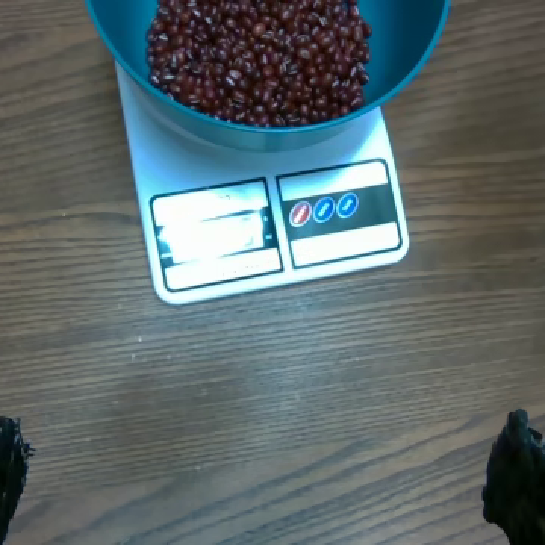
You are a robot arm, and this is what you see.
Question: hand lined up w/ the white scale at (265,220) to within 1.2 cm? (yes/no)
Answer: no

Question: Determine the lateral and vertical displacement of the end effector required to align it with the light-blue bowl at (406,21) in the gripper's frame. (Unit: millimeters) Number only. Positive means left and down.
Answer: (-74, -78)

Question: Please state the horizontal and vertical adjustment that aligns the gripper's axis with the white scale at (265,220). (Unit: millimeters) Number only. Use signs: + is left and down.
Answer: (-1, 26)

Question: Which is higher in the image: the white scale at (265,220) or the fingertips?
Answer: the white scale at (265,220)

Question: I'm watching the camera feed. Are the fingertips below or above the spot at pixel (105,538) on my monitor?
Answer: above

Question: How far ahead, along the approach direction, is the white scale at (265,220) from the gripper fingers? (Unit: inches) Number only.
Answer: 7.9

